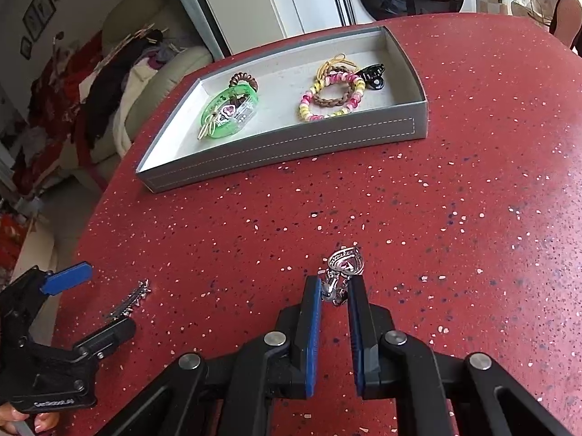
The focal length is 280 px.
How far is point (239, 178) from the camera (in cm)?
24.2
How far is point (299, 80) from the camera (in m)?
0.317
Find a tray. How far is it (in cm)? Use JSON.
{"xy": [393, 113], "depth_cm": 19.2}
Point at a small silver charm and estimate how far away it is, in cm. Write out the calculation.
Location: (345, 264)
Edge pixels: (324, 300), (356, 247)
Size in pixels = √((356 - 324)² + (300 - 247)²) = 62 px
Real size ≈ 3.1 cm
Distance from the camera = focal length · real size / size in pixels = 280 · 3.1 / 62 = 14.0 cm
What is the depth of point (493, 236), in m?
0.153
